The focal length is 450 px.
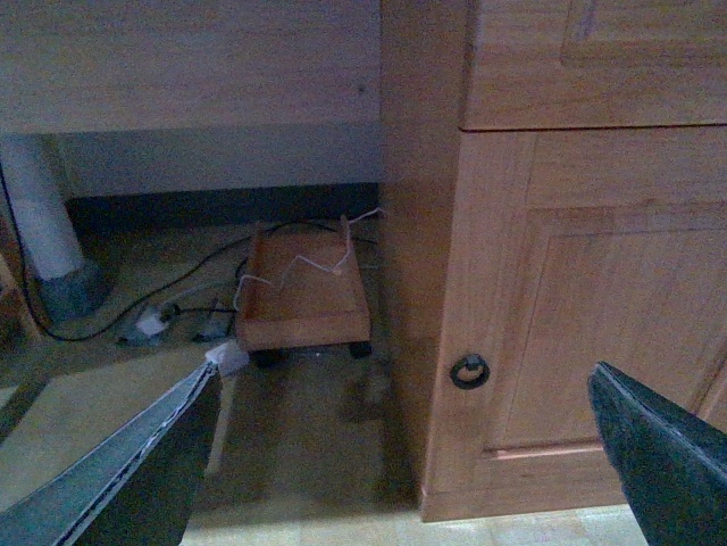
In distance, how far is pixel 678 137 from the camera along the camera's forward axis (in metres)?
0.328

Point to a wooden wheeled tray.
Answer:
(301, 294)

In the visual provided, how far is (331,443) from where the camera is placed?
743mm

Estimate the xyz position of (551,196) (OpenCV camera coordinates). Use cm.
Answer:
(14.6, -6.4, 35.2)

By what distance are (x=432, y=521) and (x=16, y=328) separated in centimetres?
96.6

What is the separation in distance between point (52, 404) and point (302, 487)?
51.0 centimetres

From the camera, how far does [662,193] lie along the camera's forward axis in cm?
35.8

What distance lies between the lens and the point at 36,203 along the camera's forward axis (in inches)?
37.37

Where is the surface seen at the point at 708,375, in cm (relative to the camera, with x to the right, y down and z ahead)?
(36.8, 10.4, 47.9)

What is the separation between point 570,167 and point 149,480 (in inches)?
13.64

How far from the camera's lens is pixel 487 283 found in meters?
0.396

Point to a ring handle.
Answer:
(468, 369)

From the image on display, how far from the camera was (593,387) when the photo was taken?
0.101 meters

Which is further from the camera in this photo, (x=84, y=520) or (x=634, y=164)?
(x=634, y=164)

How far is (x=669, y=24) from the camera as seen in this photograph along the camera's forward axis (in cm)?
29.3

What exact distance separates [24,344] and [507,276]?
41.85 inches

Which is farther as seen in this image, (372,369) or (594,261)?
(372,369)

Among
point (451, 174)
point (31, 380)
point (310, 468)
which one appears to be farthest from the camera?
point (31, 380)

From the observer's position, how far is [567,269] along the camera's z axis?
391mm
